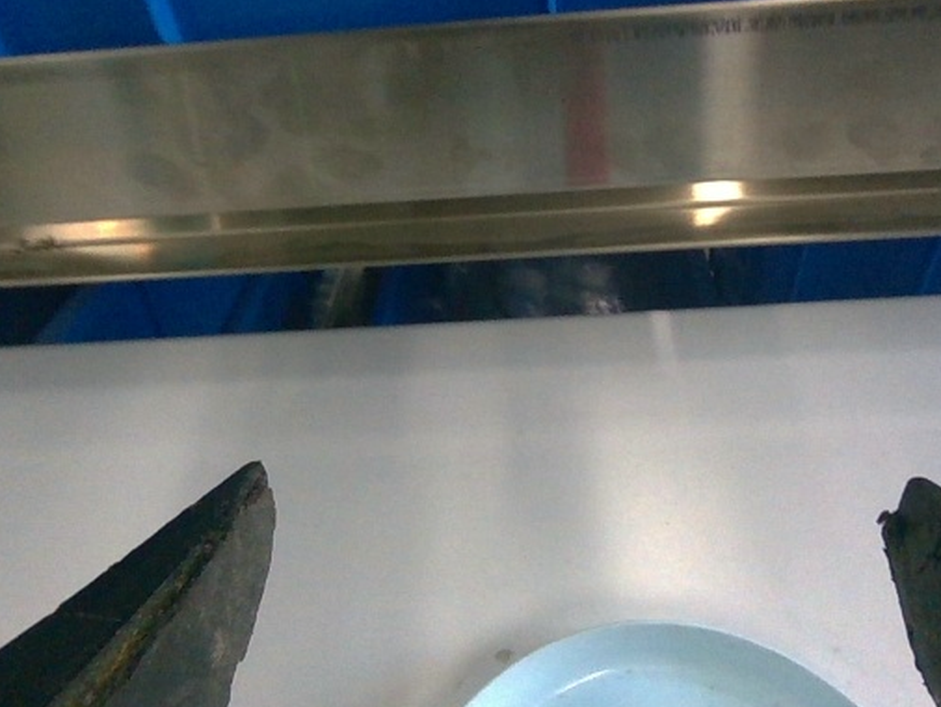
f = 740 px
- Along the gripper's pointing direction, would the pale-blue plate located at (649,687) lie beyond a 20 centimeters advance?
- no
- how much up/down does the arm need to go, in the gripper's frame, to face the pale-blue plate located at (649,687) straight on
Use centimetres.
- 17.6 centimeters down
- left or right of the gripper, the pale-blue plate located at (649,687)?
- right
